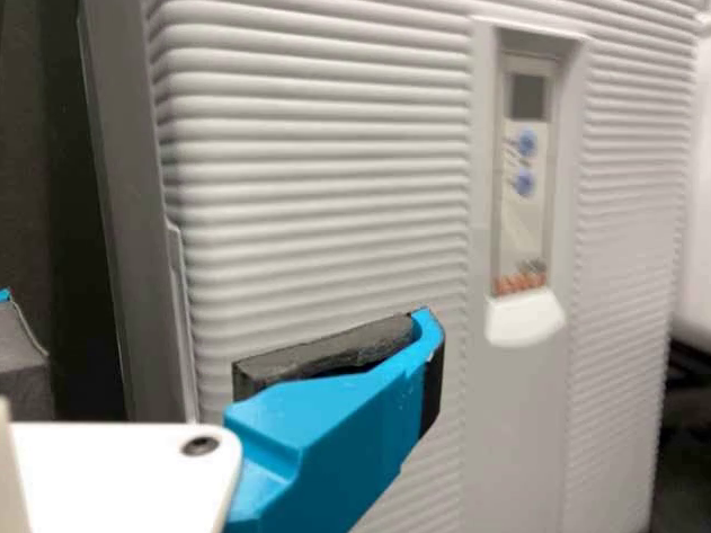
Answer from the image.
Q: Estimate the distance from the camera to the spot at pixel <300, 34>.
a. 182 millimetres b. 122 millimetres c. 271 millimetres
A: a
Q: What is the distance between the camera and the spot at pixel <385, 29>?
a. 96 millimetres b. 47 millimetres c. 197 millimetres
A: c
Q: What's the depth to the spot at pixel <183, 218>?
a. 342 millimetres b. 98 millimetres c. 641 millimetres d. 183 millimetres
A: d
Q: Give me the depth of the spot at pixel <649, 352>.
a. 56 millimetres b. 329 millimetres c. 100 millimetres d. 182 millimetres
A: b
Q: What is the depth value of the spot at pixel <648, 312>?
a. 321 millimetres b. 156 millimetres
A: a
